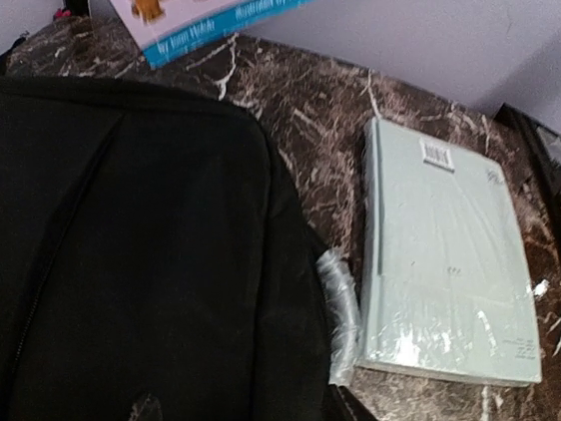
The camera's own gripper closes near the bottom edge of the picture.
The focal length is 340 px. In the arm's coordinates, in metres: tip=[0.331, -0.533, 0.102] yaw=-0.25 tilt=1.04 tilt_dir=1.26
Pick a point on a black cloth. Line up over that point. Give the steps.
Black cloth: at (118, 253)
Where the gripper would land: (235, 414)
Gap right in the image ≈ -0.055 m
Gap up in the image ≈ 0.071 m
Image right, in the arm's axes = (cos(yaw), sin(yaw)) = (cos(-0.25), sin(-0.25)) = (0.969, -0.247)
Image up, in the arm's axes = (-sin(yaw), cos(yaw)) = (0.247, 0.969)
Move = gap right × image right + gap up × image up = -0.055 × (0.969, -0.247) + 0.071 × (0.247, 0.969) = (-0.036, 0.082) m
New position = tip + move = (0.331, -0.533) + (-0.036, 0.082) = (0.295, -0.451) m
Length of the move = √((-0.036)² + 0.082²) = 0.090 m
Lined up already (within 0.02 m)? 0.090 ≥ 0.02, so no
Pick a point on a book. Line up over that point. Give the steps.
Book: at (171, 19)
Where the gripper would land: (235, 414)
Gap right in the image ≈ -0.033 m
Gap up in the image ≈ 0.144 m
Image right, in the arm's axes = (cos(yaw), sin(yaw)) = (cos(-0.25), sin(-0.25)) = (0.969, -0.247)
Image up, in the arm's axes = (-sin(yaw), cos(yaw)) = (0.247, 0.969)
Move = gap right × image right + gap up × image up = -0.033 × (0.969, -0.247) + 0.144 × (0.247, 0.969) = (0.004, 0.148) m
New position = tip + move = (0.331, -0.533) + (0.004, 0.148) = (0.335, -0.385) m
Length of the move = √(0.004² + 0.148²) = 0.148 m
Lined up already (within 0.02 m)? 0.148 ≥ 0.02, so no
